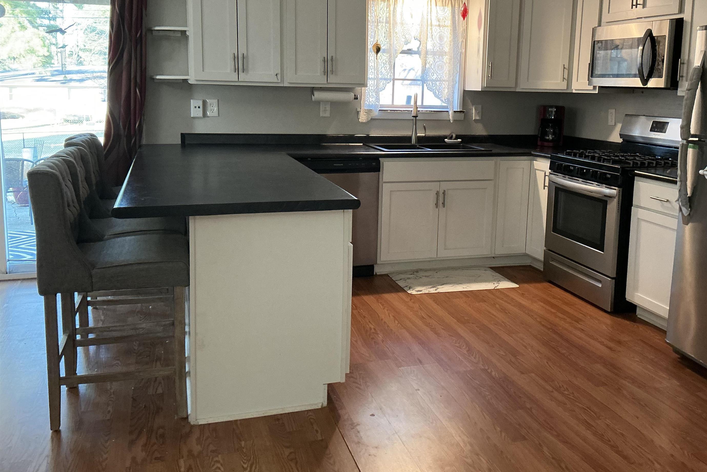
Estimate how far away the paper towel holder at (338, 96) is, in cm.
477.2
